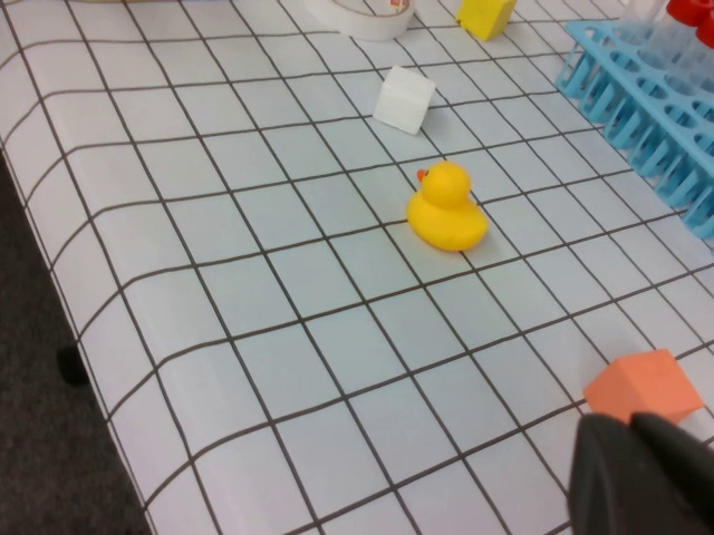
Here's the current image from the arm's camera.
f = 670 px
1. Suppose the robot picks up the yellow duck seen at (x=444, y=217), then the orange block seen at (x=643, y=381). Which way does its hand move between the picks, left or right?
Right
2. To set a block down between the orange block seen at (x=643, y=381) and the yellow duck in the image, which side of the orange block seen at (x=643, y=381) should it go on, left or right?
Left
